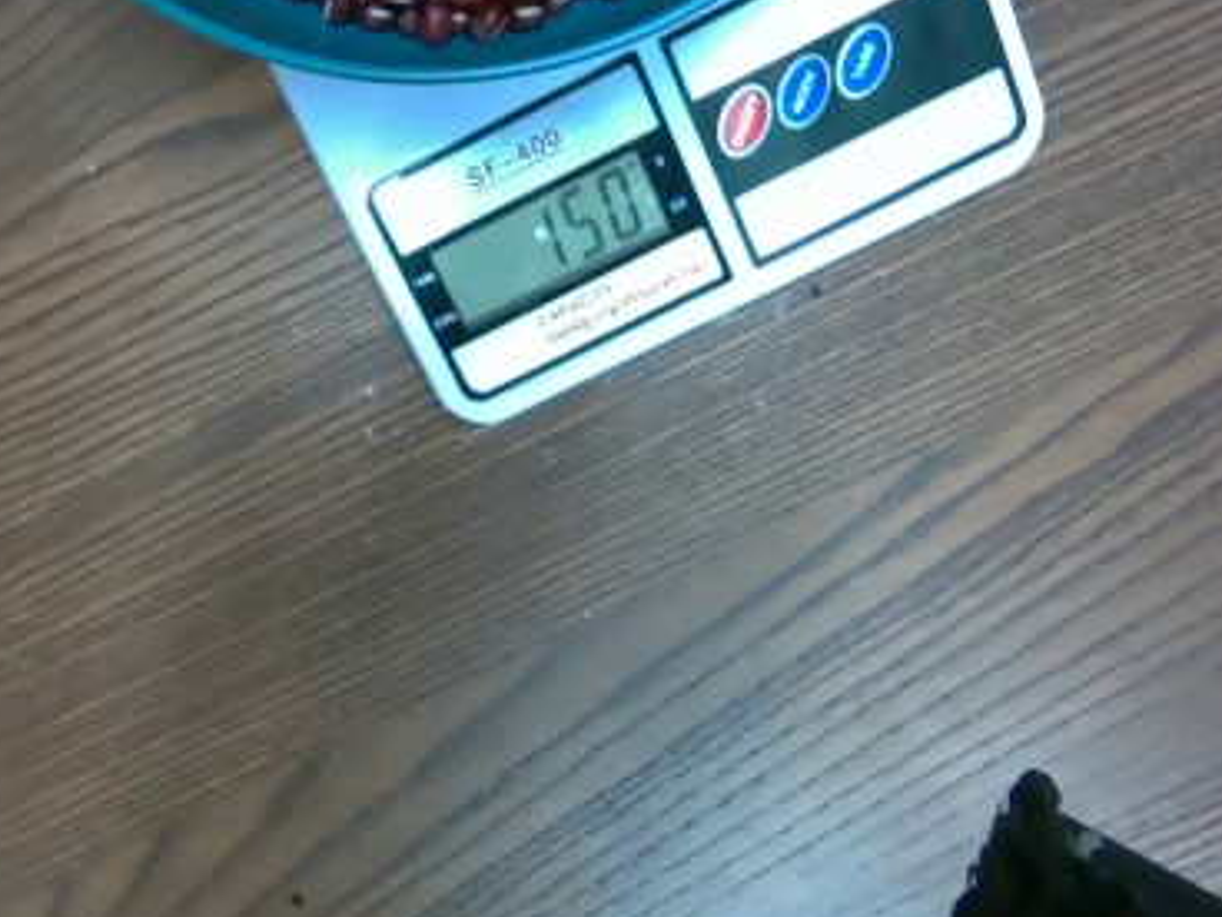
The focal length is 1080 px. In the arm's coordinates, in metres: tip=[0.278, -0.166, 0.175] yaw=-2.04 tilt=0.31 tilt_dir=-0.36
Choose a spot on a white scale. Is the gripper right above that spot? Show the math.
White scale: at (586, 201)
Where the gripper would land: (504, 503)
Error right in the image ≈ 0.019 m
Error up in the image ≈ 0.073 m
Image right, in the arm's axes = (cos(yaw), sin(yaw)) = (cos(-2.04), sin(-2.04)) = (-0.452, -0.892)
Image up, in the arm's axes = (-sin(yaw), cos(yaw)) = (0.892, -0.452)
Move = error right * image right + error up * image up = 0.019 * (-0.452, -0.892) + 0.073 * (0.892, -0.452) = (0.057, -0.050) m
New position = tip + move = (0.278, -0.166) + (0.057, -0.050) = (0.335, -0.216) m
Distance to move = sqrt(0.057^2 + (-0.050)^2) = 0.076 m
Lined up (within 0.02 m)? 0.076 >= 0.02, so no
